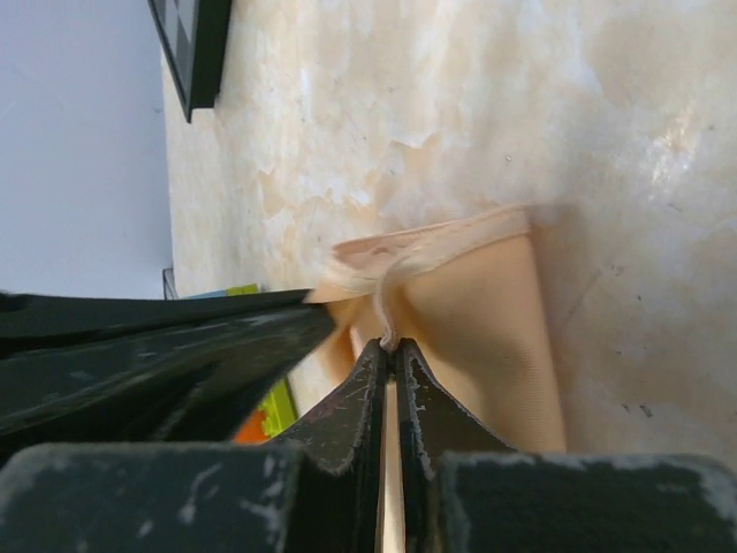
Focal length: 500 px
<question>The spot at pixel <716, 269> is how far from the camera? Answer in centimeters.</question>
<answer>Around 8.8 cm.</answer>
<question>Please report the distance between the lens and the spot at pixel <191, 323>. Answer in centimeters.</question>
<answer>Around 13.6 cm.</answer>
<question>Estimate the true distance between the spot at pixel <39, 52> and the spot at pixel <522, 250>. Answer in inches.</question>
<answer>Around 23.2 in.</answer>
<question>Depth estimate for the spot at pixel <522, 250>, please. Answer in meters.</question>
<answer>Around 0.126 m.</answer>
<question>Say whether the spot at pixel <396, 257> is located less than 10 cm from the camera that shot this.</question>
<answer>No.</answer>
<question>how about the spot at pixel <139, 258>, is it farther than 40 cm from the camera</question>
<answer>Yes.</answer>
